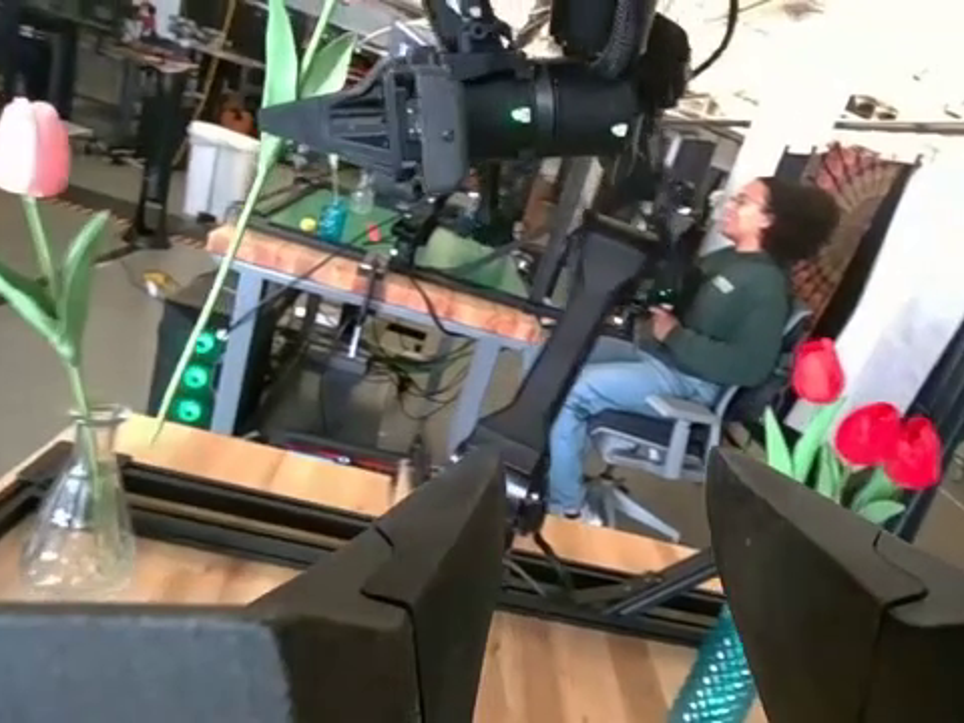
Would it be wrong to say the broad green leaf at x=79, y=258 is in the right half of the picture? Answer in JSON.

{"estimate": "yes"}

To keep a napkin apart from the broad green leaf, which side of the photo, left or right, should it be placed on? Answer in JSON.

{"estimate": "right"}

